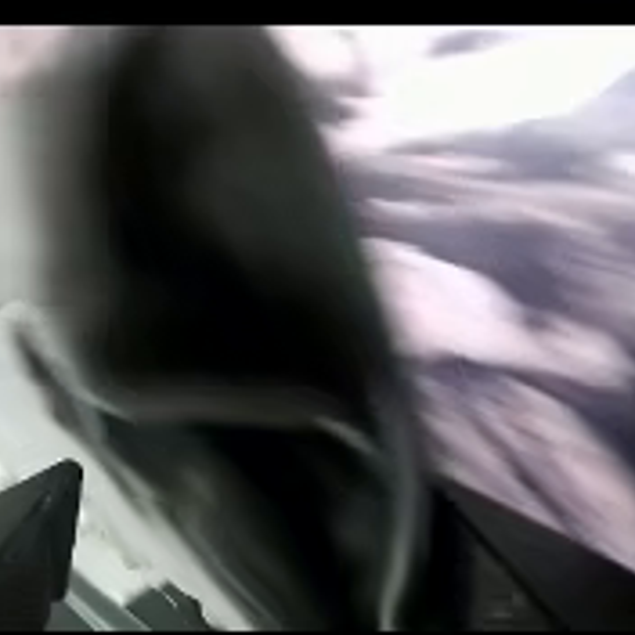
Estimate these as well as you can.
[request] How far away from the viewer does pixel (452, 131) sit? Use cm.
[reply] Somewhere near 12.9 centimetres.
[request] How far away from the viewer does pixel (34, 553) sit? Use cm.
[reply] Somewhere near 13.3 centimetres.
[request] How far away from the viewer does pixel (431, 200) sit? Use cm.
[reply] Somewhere near 13.9 centimetres.
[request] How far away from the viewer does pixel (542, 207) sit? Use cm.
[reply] Somewhere near 12.5 centimetres.
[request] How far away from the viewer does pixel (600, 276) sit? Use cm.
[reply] Somewhere near 12.4 centimetres.
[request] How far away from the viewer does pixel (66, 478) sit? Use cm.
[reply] Somewhere near 14.8 centimetres.
